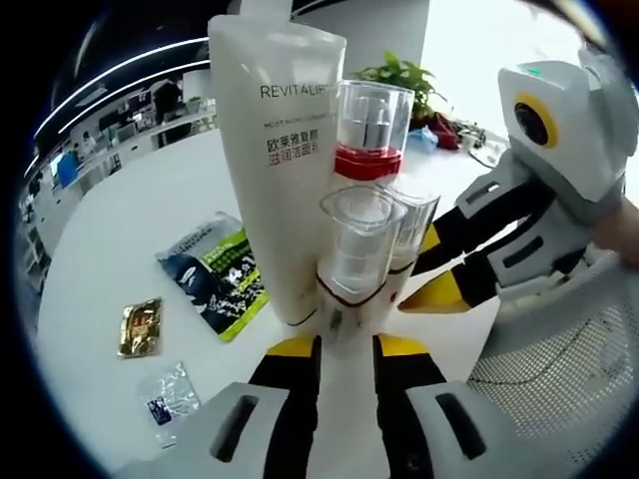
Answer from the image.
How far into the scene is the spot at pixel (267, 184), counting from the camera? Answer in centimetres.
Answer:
Approximately 6.5 cm.
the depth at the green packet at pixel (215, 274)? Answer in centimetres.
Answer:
The green packet at pixel (215, 274) sits about 18.7 cm away.
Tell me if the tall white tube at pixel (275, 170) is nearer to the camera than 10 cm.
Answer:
Yes
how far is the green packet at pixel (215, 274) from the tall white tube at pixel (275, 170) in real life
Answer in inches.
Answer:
Somewhere around 6.7 in.
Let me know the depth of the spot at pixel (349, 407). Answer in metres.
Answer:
The spot at pixel (349, 407) sits about 0.117 m away.
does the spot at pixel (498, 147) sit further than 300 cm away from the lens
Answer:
No
